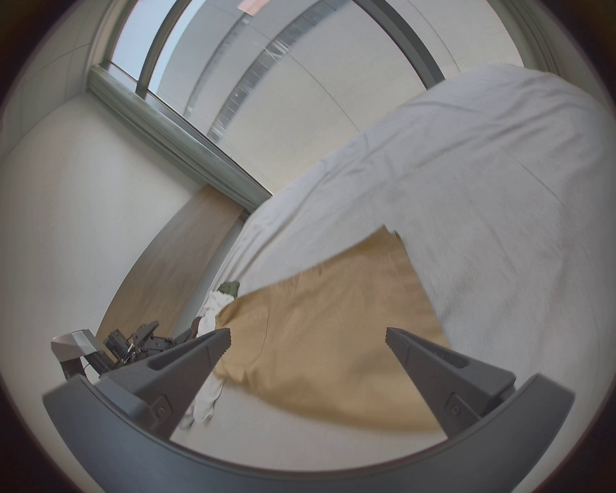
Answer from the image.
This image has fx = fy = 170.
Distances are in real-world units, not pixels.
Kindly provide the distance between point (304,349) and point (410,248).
195 mm
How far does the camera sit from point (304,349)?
194 mm
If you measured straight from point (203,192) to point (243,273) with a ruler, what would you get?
950 mm
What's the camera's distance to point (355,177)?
447 mm
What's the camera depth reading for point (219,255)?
1155 mm
